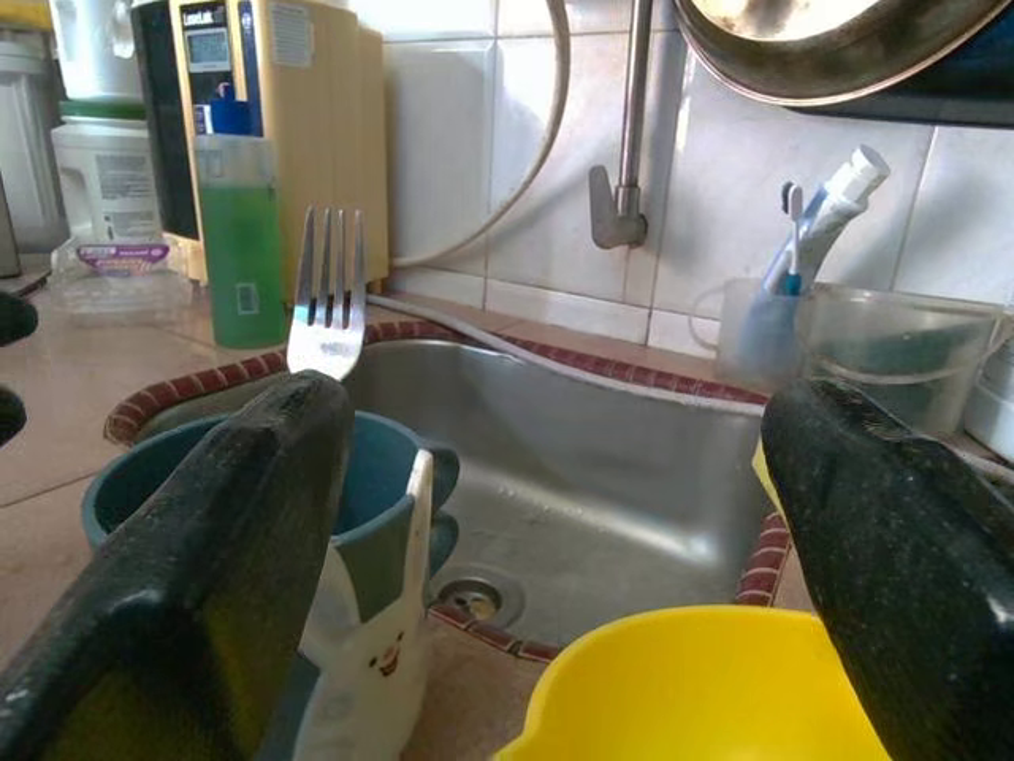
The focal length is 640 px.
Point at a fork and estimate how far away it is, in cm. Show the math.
Position in the image: (328, 321)
Edges: (297, 287), (364, 297)
Size in pixels = √((364 - 297)² + (297 - 287)²) = 68 px
Real size ≈ 2.2 cm
Distance = focal length × real size / size in pixels = 640 × 2.2 / 68 = 20.7 cm
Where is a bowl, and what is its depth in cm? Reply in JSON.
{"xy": [713, 658], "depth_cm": 17.0}
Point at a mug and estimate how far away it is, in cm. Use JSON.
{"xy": [350, 704], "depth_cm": 15.4}
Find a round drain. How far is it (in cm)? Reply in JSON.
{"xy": [477, 590], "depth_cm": 51.6}
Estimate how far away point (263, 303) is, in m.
0.544
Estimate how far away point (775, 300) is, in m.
0.488
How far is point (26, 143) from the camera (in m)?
0.853
